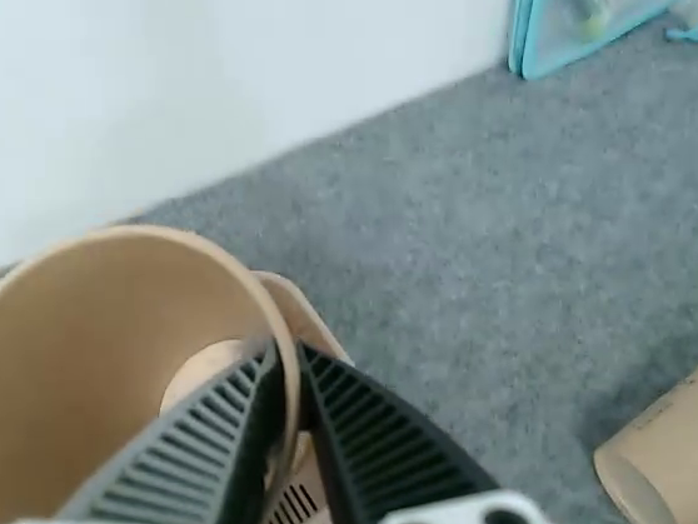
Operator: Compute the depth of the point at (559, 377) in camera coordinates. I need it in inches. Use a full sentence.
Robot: The camera is separated from the point at (559, 377) by 12 inches.
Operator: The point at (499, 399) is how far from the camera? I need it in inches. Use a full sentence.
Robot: The estimated depth of the point at (499, 399) from the camera is 12 inches.
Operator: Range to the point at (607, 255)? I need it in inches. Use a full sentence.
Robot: The image puts the point at (607, 255) at a depth of 13 inches.
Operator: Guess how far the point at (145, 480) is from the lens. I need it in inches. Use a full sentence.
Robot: In this image, the depth of the point at (145, 480) is roughly 3 inches.
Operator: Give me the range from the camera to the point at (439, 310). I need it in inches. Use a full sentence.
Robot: The depth of the point at (439, 310) is 12 inches.
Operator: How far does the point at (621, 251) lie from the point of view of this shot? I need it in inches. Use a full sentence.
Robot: The camera sees the point at (621, 251) at a depth of 13 inches.
